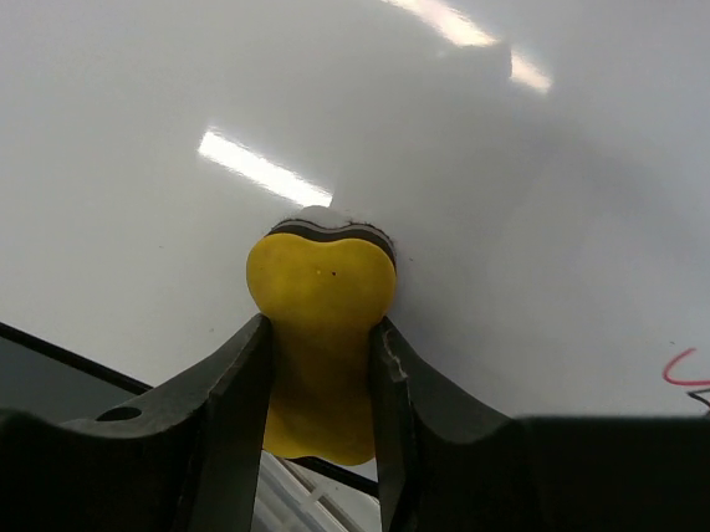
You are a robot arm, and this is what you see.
- For my depth test, please say which of the point at 522,1 and the point at 5,501 is the farther object.
Options: the point at 522,1 | the point at 5,501
- the point at 522,1
- please estimate depth for the point at 458,449
Options: 8.6 cm | 4.2 cm
- 4.2 cm
- Find the distance between the point at 322,276 and the camera.
Options: 25.3 cm | 12.7 cm | 6.4 cm | 50.2 cm
- 12.7 cm
- Where along the depth axis is the point at 61,113, counting from the camera?
Options: 15.0 cm | 7.3 cm
- 15.0 cm
- If I'm looking through this camera, how far away is the point at 210,277?
Options: 60.2 cm | 8.5 cm | 16.3 cm | 31.4 cm
- 16.3 cm
